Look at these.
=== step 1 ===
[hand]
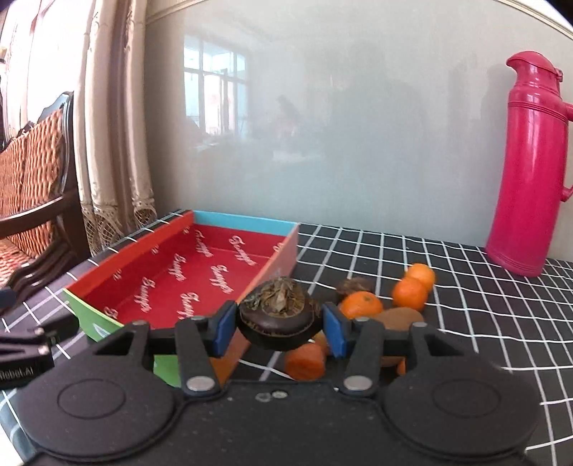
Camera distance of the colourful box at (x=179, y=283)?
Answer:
31.6 cm
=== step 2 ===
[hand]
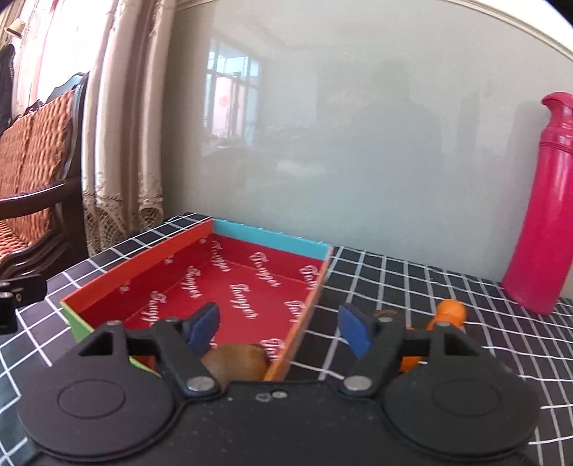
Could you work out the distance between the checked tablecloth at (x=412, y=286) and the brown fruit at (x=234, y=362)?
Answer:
31.2 cm
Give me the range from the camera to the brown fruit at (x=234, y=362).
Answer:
13.9 cm
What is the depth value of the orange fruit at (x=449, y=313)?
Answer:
25.1 cm
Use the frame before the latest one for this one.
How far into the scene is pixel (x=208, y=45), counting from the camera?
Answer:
46.8 cm
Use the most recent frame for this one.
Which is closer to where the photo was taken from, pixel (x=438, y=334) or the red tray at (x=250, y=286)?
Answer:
Pixel (x=438, y=334)
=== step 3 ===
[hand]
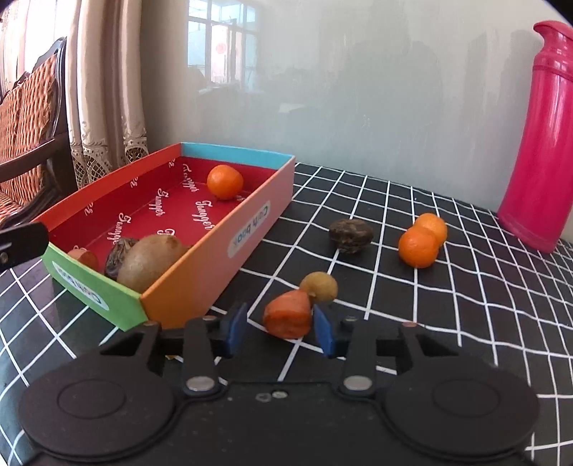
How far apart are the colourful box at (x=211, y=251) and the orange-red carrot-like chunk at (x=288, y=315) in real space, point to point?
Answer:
6.6 cm
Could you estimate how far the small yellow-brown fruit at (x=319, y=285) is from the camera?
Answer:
17.7 cm
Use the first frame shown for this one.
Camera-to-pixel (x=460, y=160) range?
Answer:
39.8 cm
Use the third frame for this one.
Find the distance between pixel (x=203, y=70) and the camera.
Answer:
46.3 cm
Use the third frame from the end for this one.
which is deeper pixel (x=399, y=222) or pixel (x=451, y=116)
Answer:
Pixel (x=399, y=222)
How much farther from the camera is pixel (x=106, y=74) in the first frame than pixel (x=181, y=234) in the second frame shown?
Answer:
13.6 cm
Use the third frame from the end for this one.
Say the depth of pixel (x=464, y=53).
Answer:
30.7 cm
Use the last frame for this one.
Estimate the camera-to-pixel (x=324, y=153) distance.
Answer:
47.5 cm
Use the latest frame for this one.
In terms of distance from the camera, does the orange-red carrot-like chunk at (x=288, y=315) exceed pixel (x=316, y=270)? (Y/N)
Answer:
N
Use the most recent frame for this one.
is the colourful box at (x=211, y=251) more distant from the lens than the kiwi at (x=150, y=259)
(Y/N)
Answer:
Y
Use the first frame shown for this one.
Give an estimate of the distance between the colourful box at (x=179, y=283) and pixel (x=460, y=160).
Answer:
51.3 cm
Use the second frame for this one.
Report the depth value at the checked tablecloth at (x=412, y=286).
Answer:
35.9 cm
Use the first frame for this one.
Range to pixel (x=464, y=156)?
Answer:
39.1 cm
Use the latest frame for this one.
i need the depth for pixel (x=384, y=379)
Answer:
13.2 cm
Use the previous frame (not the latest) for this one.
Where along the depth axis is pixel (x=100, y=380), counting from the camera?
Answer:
4.8 cm
